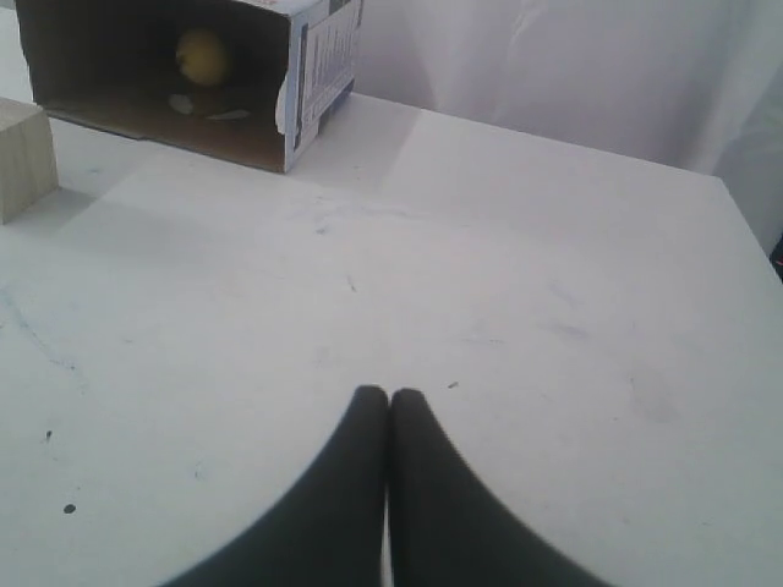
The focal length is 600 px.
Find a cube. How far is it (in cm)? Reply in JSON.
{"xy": [23, 157], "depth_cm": 41.9}
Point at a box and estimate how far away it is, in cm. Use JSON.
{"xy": [322, 55], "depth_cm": 54.0}
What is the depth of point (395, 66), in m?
0.748
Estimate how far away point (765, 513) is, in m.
0.319
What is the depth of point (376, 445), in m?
0.091
